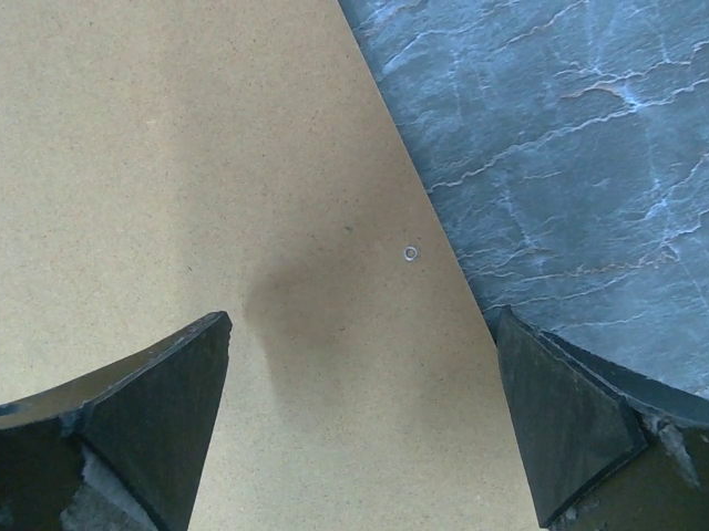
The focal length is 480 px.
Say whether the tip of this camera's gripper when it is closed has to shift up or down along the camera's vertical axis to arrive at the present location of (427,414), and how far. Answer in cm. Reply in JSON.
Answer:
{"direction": "down", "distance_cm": 3.3}

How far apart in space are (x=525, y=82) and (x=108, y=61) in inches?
5.60

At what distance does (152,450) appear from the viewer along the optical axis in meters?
0.096

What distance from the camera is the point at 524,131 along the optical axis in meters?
0.146

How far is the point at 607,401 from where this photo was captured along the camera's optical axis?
0.260 feet

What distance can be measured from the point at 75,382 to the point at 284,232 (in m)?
0.084

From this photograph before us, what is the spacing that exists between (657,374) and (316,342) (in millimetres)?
109

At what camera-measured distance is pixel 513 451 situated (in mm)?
156

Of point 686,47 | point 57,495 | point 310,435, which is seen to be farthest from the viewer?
point 310,435

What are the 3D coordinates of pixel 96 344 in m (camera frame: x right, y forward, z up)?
(-0.097, 0.181, -0.030)

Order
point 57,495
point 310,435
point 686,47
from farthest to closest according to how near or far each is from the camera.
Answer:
point 310,435 > point 686,47 > point 57,495

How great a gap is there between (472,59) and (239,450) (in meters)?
0.155

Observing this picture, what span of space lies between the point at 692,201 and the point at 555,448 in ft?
0.298

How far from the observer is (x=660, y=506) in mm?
65

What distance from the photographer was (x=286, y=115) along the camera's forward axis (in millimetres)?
159

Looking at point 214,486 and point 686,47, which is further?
point 214,486

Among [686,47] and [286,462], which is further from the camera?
[286,462]

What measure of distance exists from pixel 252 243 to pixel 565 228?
103 millimetres

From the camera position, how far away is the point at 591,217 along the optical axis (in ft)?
0.476

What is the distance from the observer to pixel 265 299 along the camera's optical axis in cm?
16.7

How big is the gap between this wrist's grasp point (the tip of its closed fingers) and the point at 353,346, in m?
0.017

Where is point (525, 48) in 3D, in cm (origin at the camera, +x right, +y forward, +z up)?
(5.2, 14.4, 6.6)

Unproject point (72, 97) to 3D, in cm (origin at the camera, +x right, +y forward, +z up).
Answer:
(-10.1, 17.4, 6.0)

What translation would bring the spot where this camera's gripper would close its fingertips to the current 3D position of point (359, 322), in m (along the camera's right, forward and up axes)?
(0.000, 0.012, -0.002)

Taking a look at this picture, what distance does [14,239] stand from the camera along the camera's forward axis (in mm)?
184

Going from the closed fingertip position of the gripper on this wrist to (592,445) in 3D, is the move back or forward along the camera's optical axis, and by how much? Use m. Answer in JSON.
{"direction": "back", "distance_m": 0.064}

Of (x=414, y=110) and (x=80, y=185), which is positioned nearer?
(x=414, y=110)
